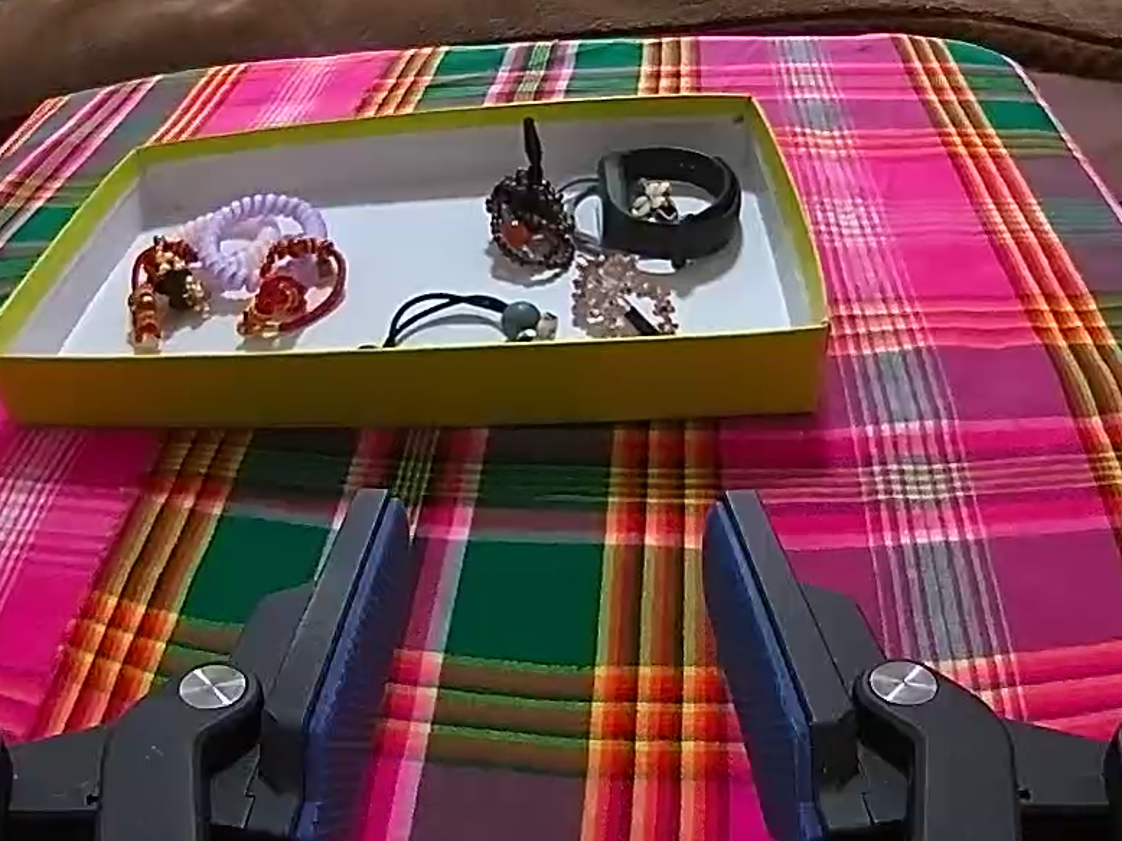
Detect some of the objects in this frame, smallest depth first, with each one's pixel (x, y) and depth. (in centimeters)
black cord bracelet: [521, 319]; 28.4 cm
red bracelet: [279, 306]; 30.2 cm
red bracelet: [165, 273]; 31.5 cm
black wristband: [622, 176]; 32.8 cm

